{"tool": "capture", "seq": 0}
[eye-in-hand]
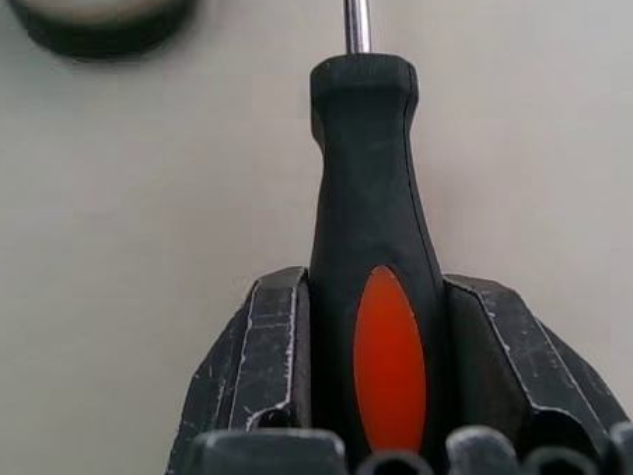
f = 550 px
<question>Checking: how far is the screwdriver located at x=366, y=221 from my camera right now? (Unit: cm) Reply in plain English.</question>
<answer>The estimated depth of the screwdriver located at x=366, y=221 from the camera is 9.0 cm.</answer>
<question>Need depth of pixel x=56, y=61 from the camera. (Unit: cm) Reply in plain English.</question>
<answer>Pixel x=56, y=61 has a depth from the camera of 15.5 cm.</answer>
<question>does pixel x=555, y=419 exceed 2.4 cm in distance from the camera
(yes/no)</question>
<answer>yes</answer>
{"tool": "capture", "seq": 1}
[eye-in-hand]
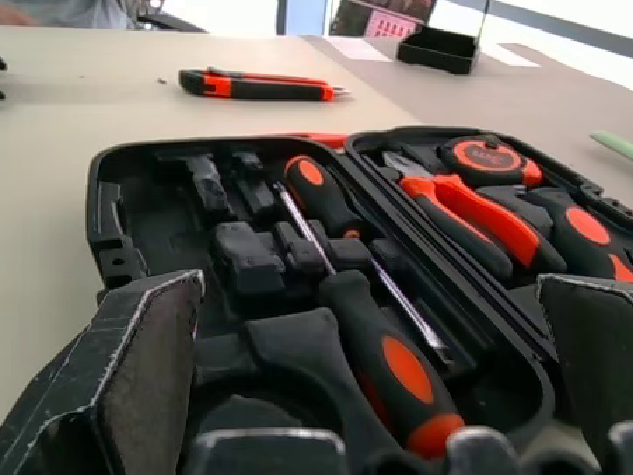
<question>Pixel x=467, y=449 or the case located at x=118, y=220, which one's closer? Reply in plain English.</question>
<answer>Looking at the case located at x=118, y=220 and pixel x=467, y=449, what sits nearer the lens is pixel x=467, y=449.</answer>
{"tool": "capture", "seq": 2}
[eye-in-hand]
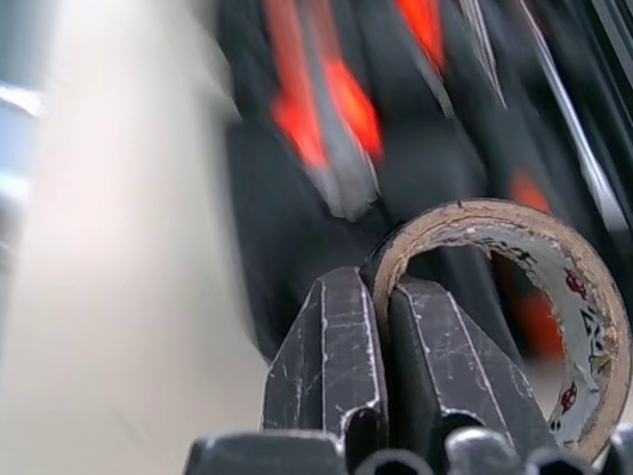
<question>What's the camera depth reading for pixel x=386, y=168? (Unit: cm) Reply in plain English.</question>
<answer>Pixel x=386, y=168 lies at roughly 18.6 cm from the camera.</answer>
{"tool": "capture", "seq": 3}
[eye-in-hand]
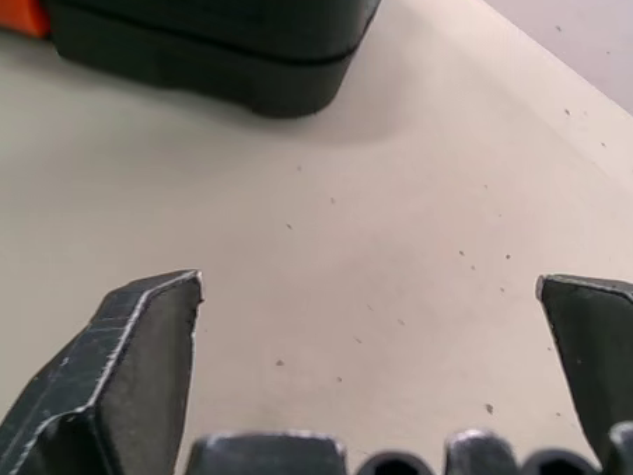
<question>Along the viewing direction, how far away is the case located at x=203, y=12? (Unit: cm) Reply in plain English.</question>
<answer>The camera sees the case located at x=203, y=12 at a depth of 18.0 cm.</answer>
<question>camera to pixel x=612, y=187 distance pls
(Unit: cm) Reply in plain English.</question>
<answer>In this image, the depth of pixel x=612, y=187 is roughly 24.9 cm.</answer>
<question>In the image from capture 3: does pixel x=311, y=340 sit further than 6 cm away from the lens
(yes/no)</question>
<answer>yes</answer>
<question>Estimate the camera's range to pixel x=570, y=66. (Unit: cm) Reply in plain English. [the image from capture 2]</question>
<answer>Along the camera's viewing axis, pixel x=570, y=66 is 19.9 cm out.</answer>
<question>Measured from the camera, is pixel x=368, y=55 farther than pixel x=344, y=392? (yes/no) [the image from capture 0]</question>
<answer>yes</answer>
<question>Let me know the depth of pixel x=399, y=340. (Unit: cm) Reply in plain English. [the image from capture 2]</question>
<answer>Along the camera's viewing axis, pixel x=399, y=340 is 7.5 cm out.</answer>
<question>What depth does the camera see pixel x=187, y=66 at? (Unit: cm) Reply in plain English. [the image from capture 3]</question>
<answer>In camera coordinates, pixel x=187, y=66 has a depth of 19.4 cm.</answer>
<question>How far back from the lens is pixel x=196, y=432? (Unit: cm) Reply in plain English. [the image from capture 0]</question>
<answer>The distance from the camera to pixel x=196, y=432 is 6.0 cm.</answer>
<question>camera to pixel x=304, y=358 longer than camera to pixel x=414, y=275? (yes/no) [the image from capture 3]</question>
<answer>no</answer>
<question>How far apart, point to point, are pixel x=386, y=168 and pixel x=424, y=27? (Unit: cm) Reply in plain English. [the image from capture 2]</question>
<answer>The actual distance between pixel x=386, y=168 and pixel x=424, y=27 is close to 6.2 cm.</answer>
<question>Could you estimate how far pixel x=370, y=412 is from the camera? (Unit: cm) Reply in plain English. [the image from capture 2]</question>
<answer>The camera is separated from pixel x=370, y=412 by 5.9 cm.</answer>
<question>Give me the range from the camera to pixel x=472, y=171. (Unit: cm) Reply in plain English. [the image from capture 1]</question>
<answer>Pixel x=472, y=171 appears at a camera distance of 34.9 cm.</answer>
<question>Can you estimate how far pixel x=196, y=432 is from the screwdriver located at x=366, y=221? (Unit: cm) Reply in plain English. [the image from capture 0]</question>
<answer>As the crow flies, the screwdriver located at x=366, y=221 to pixel x=196, y=432 is 4.4 cm.</answer>
